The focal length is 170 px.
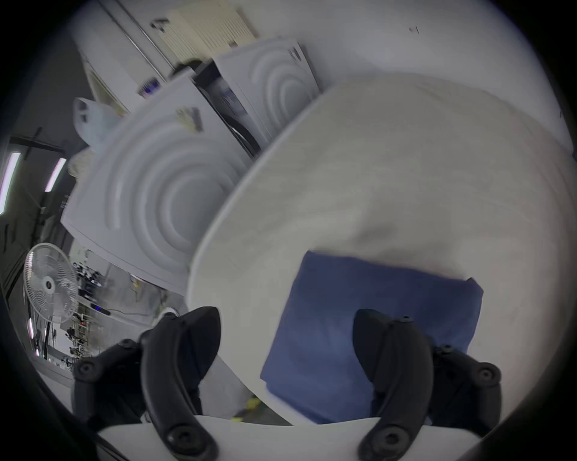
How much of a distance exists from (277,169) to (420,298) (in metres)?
0.349

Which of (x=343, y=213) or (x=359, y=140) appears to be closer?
(x=343, y=213)

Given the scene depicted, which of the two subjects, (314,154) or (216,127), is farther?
(216,127)

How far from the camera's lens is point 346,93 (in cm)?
44.9

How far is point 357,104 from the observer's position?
37.8 centimetres

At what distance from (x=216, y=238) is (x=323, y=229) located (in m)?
0.231

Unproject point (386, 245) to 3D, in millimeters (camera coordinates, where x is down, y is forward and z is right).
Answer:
(17, 190, 121)

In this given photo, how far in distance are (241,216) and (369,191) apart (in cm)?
24.4

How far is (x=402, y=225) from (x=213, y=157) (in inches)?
21.35

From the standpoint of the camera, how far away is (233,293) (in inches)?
10.52

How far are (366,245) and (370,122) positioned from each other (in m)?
0.303

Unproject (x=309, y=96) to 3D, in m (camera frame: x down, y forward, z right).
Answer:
(-0.714, 0.717, 0.112)

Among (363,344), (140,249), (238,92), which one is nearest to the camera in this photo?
(363,344)

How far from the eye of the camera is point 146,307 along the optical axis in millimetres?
1394

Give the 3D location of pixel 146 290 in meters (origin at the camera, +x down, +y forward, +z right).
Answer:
(0.718, 1.522, -1.723)

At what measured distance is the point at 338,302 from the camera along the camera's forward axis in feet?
0.551

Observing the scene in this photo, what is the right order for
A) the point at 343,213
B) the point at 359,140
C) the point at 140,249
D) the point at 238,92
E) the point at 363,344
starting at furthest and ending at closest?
1. the point at 238,92
2. the point at 140,249
3. the point at 359,140
4. the point at 343,213
5. the point at 363,344

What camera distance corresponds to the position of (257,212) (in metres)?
0.324

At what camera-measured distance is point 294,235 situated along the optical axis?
0.856 feet

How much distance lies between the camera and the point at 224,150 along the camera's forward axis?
0.508 meters

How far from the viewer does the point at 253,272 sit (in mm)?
265

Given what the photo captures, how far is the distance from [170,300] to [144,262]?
3.755ft

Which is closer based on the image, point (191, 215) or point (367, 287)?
point (367, 287)
